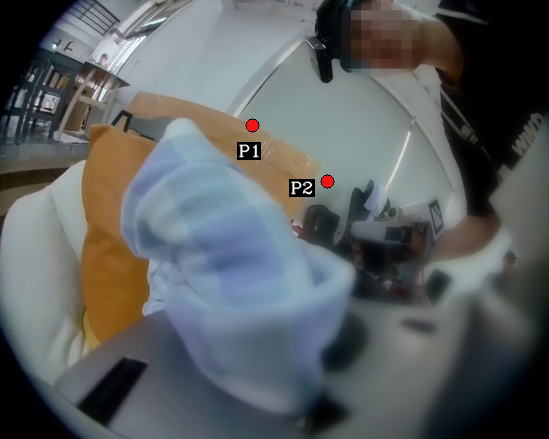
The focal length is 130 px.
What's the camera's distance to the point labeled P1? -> 81.7 centimetres
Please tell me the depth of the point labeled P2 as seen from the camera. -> 118.2 centimetres
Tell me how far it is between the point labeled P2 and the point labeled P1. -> 82.5 centimetres
